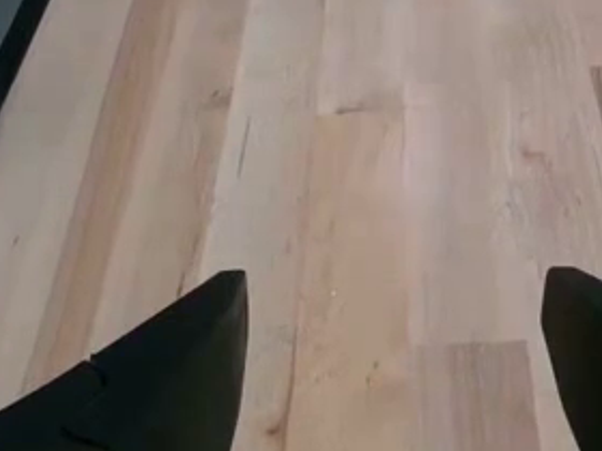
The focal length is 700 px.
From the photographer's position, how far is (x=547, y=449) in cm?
23.1

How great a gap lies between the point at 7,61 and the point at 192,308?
1.276ft

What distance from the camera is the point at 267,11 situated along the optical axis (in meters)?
0.397

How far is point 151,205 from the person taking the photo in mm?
335

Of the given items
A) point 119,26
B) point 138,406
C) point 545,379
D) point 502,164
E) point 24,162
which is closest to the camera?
point 138,406

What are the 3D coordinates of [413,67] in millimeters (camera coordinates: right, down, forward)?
(57, -79, 343)

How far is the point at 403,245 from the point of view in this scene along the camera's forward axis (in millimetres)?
289

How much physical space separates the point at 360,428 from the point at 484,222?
9.7cm

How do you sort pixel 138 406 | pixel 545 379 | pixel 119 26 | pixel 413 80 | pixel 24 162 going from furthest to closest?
pixel 119 26 > pixel 24 162 > pixel 413 80 > pixel 545 379 > pixel 138 406

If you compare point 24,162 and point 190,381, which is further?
point 24,162

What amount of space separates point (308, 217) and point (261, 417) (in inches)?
3.50

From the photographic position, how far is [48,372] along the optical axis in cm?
29.8

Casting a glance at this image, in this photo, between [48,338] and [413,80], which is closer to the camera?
[48,338]

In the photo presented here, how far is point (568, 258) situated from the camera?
266mm

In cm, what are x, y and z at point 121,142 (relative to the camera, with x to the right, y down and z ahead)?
(-9.1, -4.3, 36.4)

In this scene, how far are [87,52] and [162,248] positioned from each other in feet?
0.523

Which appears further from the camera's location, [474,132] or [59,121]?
[59,121]

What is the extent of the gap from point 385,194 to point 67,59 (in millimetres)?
223

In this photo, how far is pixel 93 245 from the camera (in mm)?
330

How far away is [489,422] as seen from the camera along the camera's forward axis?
24.1cm

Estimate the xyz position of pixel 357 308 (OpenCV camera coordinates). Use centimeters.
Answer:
(2.3, 3.2, 27.8)

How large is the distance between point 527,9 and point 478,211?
0.420ft

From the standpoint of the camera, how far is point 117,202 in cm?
34.1
